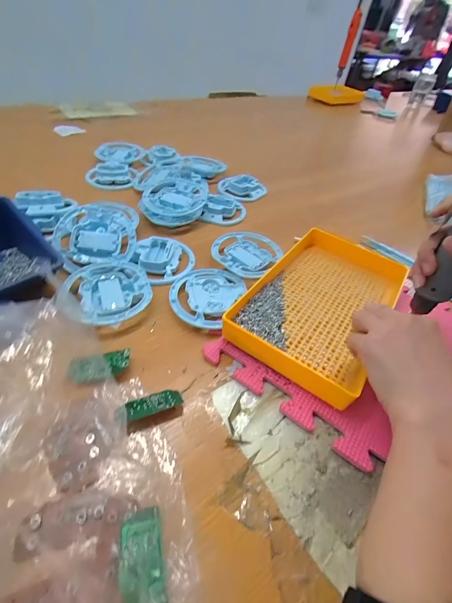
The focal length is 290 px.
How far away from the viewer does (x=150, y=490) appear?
22.7 cm

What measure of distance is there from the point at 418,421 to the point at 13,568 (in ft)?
0.93

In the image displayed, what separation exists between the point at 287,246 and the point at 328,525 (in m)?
0.48

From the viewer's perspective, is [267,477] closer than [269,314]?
Yes

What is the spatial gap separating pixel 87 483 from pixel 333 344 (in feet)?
0.87

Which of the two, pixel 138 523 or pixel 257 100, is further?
pixel 257 100

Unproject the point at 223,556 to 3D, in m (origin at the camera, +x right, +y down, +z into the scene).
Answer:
(-0.002, 0.181, 0.206)

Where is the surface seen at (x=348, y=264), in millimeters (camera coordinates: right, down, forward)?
(183, -56, 431)

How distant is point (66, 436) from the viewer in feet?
0.80

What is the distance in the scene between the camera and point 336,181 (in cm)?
72.0

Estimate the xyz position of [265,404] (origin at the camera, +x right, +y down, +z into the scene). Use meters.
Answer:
(0.039, 0.102, 0.285)

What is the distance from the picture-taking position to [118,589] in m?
0.18

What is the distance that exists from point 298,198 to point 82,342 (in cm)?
50.3

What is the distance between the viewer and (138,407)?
26.5cm

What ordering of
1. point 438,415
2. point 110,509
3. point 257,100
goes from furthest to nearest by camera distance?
point 257,100 → point 110,509 → point 438,415

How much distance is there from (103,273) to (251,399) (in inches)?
9.46

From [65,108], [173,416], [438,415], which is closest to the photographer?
[438,415]

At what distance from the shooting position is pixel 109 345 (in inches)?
12.48

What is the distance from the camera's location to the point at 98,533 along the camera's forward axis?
202 mm

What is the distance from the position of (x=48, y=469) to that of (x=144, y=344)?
0.447 feet

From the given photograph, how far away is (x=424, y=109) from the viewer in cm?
147.5

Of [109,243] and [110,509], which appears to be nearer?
[110,509]

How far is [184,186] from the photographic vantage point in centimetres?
51.2
